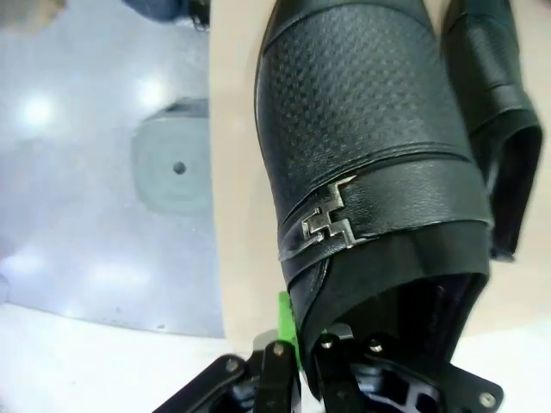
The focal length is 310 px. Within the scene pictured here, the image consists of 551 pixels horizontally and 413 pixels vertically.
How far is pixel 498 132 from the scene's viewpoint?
6.85 inches

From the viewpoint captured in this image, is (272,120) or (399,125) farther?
(272,120)

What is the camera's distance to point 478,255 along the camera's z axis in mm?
92

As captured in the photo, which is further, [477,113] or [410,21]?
[477,113]

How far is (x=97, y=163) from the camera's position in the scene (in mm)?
1169

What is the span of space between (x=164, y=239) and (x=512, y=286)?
126.5 centimetres

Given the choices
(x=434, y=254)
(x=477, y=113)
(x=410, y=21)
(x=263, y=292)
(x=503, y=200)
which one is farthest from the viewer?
(x=263, y=292)

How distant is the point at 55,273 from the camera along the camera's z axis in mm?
1389

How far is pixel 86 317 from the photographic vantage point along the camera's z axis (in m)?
1.503

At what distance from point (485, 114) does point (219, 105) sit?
21.3 cm

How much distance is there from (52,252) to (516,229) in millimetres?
1804

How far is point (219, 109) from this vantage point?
0.840 feet

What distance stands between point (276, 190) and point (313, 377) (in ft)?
0.246

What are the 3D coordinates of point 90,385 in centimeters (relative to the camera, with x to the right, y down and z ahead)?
(-113.8, 105.5, 145.4)

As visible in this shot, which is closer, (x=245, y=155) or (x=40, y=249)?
(x=245, y=155)

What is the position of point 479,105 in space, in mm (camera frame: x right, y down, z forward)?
(150, -79, 189)

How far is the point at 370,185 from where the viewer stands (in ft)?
0.323

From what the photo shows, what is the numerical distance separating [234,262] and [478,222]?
253 mm

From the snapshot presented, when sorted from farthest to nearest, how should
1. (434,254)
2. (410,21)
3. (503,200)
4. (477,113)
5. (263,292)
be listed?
1. (263,292)
2. (503,200)
3. (477,113)
4. (410,21)
5. (434,254)

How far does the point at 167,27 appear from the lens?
3.178 ft

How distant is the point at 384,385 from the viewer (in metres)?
0.091

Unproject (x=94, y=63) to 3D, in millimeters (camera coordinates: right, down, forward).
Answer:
(-736, -598, 1004)

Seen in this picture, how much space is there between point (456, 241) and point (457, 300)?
0.041 m
